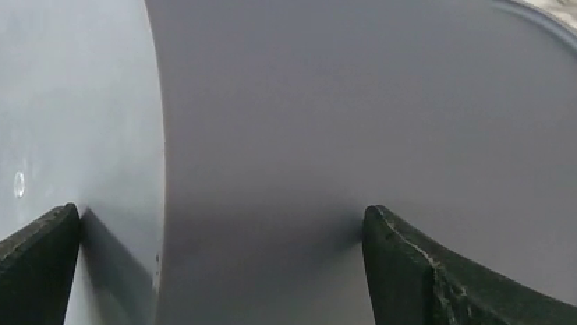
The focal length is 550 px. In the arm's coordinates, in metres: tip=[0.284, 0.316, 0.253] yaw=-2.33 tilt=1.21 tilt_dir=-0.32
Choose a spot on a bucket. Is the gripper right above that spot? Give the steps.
Bucket: pixel (218, 89)
Spot straight below the gripper: (226, 217)
Error right in the image ≈ 0.022 m
Error up in the image ≈ 0.029 m
Image right, in the arm's axes = (cos(yaw), sin(yaw)) = (cos(-2.33), sin(-2.33)) = (-0.688, -0.725)
Image up, in the arm's axes = (-sin(yaw), cos(yaw)) = (0.725, -0.688)
Move = error right × image right + error up × image up = 0.022 × (-0.688, -0.725) + 0.029 × (0.725, -0.688) = (0.006, -0.036) m
Goal = tip + move = (0.284, 0.316) + (0.006, -0.036) = (0.290, 0.280) m
Length of the move = √(0.006² + (-0.036)²) = 0.036 m
Lined up (within 0.02 m)? 0.036 ≥ 0.02, so no
